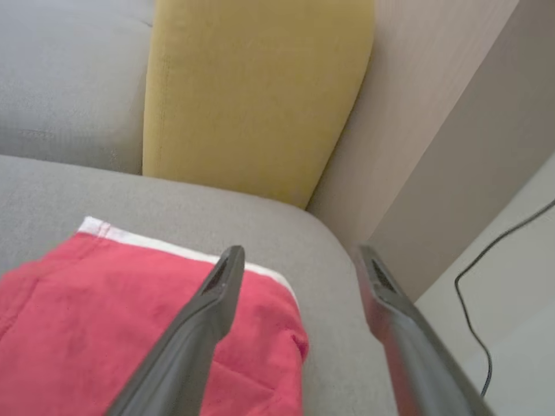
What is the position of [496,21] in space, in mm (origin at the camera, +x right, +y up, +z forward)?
(229, 196, 288)

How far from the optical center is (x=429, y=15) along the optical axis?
0.34 metres

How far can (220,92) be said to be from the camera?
1.334 ft

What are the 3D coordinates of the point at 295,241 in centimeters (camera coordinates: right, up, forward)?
(2.4, -4.7, 38.8)

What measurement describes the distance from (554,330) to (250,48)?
0.60 meters

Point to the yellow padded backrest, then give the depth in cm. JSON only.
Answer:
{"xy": [255, 86], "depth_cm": 41.3}

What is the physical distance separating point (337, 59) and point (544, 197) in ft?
1.26

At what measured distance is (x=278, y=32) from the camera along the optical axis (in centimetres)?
38.4

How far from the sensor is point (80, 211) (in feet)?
0.91

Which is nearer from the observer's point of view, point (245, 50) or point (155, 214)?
point (155, 214)

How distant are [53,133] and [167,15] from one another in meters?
0.26

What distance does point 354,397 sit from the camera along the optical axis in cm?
21.9

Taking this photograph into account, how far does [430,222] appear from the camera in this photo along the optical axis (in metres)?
0.47

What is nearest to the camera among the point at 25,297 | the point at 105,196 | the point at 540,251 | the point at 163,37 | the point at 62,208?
the point at 25,297

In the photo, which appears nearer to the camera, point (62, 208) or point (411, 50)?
point (62, 208)

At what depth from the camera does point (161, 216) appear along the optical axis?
31.5 cm

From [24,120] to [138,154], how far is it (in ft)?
0.52

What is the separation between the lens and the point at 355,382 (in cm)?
23.3
